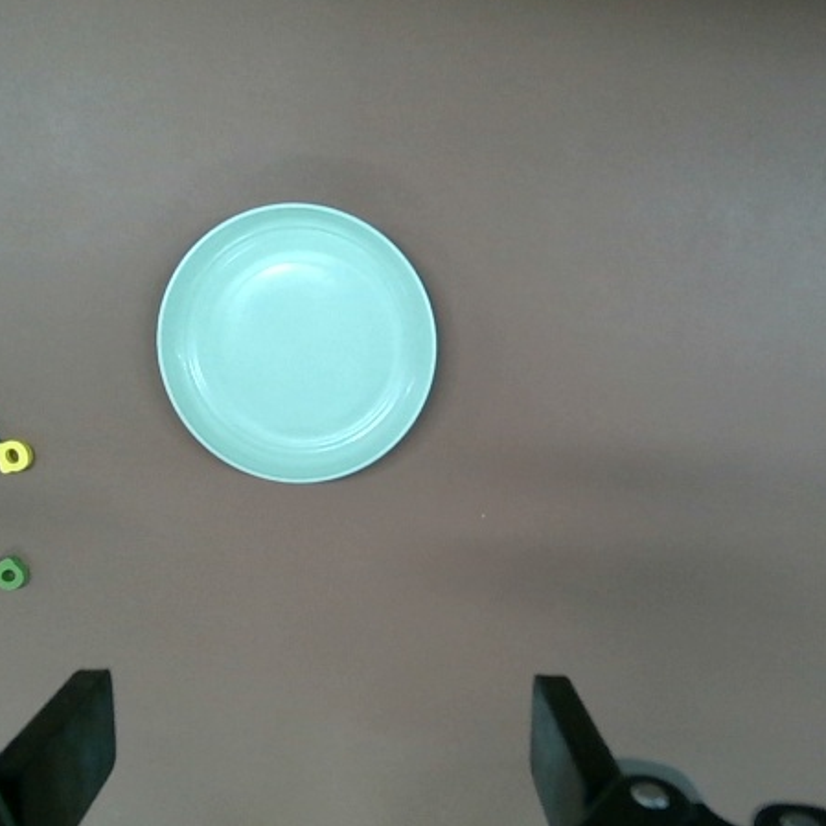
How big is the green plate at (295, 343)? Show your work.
Actual size ≈ 20.1 cm
Edges: (297, 203), (297, 482)
Size in the image = 482 − 203 = 279 px
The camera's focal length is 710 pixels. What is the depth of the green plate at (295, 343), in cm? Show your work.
Depth = focal length × actual size ÷ size in the image = 710 × 20.1 ÷ 279 = 51.2 cm
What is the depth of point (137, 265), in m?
0.521
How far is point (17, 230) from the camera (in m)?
0.516
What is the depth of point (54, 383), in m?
0.539
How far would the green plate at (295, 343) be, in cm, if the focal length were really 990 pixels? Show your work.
Depth = focal length × actual size ÷ size in the image = 990 × 20.1 ÷ 279 = 71.3 cm
